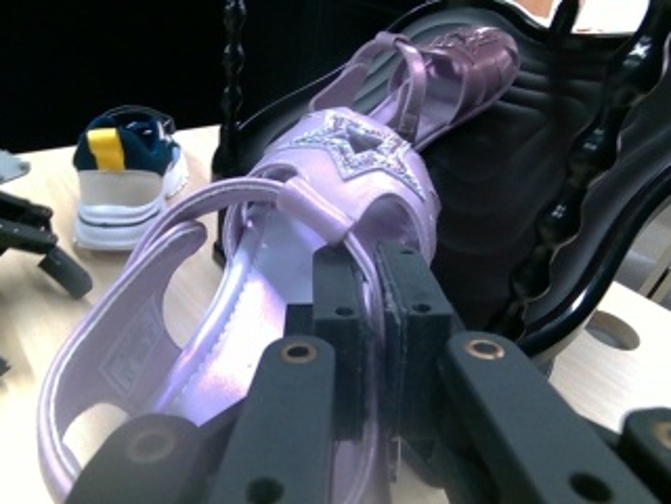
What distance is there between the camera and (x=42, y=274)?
0.362 m

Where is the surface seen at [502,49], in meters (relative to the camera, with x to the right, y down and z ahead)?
(0.113, -0.137, 0.310)

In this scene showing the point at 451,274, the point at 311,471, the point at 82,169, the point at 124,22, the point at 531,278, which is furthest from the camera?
the point at 124,22

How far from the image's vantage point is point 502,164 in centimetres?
29.9

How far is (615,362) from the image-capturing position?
0.372 meters

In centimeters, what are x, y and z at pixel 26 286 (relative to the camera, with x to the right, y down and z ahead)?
(-24.3, 2.7, 34.8)

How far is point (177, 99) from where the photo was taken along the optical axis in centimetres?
136.3

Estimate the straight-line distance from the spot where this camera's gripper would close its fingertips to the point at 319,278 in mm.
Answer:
23

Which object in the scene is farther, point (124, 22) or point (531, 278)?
point (124, 22)

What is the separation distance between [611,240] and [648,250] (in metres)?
1.479

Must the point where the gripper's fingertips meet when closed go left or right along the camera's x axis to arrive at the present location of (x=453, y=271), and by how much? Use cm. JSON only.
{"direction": "right", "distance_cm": 6.0}

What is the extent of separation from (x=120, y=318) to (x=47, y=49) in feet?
4.225

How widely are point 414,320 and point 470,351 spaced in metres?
0.011

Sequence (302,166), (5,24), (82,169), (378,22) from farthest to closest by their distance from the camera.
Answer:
(378,22) → (5,24) → (82,169) → (302,166)

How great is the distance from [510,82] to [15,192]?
0.476 metres

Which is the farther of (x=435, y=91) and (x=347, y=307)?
(x=435, y=91)

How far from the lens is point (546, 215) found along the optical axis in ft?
0.587

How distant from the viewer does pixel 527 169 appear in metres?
0.292

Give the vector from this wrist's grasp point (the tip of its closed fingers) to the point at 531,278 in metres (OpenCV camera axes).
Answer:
(0.075, 0.004, 0.076)

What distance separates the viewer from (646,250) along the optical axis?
4.789 ft

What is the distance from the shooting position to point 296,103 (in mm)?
377

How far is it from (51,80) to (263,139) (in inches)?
43.07

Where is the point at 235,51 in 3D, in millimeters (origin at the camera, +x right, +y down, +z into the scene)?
(-69, -139, 313)

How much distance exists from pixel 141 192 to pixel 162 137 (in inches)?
2.61

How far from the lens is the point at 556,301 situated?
22.6 cm

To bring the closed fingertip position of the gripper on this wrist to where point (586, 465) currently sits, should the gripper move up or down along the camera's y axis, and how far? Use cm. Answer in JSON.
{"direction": "down", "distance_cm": 1.6}

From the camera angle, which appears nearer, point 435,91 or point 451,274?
point 451,274
